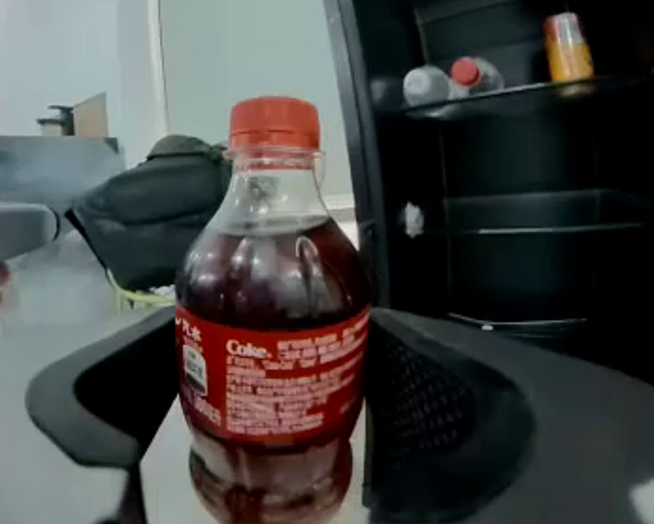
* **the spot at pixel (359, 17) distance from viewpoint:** 23 centimetres
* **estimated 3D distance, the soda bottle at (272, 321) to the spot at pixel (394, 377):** 4 centimetres
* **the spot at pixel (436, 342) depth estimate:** 8 centimetres
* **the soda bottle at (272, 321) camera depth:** 7 centimetres
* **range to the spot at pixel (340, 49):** 24 centimetres
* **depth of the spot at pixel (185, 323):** 7 centimetres
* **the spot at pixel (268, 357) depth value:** 7 centimetres
